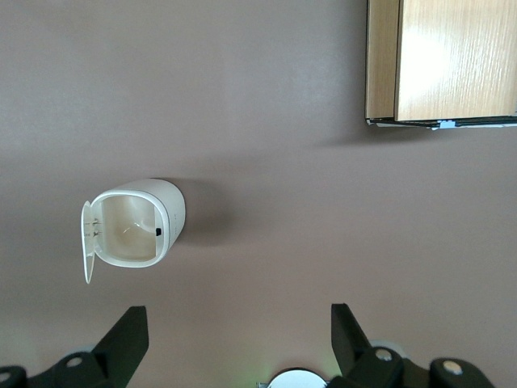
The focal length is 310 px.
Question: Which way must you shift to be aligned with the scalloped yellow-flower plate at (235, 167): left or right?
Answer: Not visible.

Question: Find a can. Give the pixel, then the depth in centimeters.
Answer: (161, 212), 49 centimeters

